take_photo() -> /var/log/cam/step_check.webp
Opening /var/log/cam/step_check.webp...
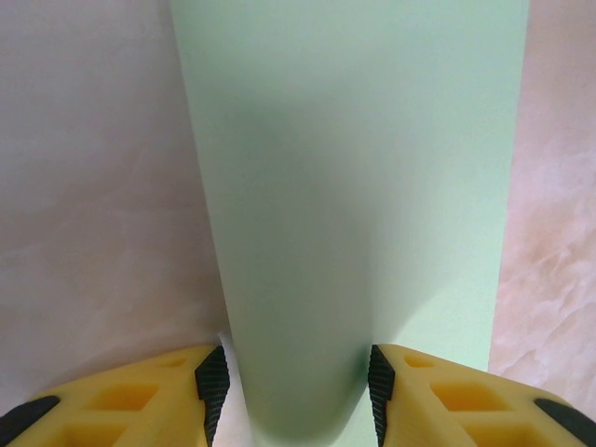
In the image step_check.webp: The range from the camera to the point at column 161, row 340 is 8.5 cm.
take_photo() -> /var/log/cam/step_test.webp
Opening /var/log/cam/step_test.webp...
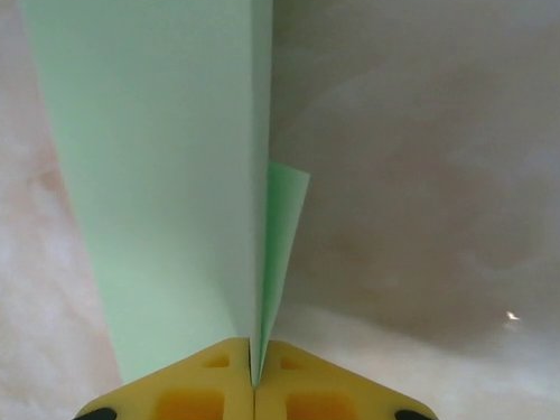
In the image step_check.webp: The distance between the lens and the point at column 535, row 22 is 9.6 cm.
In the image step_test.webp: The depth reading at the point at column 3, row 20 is 12.2 cm.
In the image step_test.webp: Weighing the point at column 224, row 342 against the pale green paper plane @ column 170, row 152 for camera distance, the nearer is the point at column 224, row 342.
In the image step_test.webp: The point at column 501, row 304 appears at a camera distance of 9.0 cm.
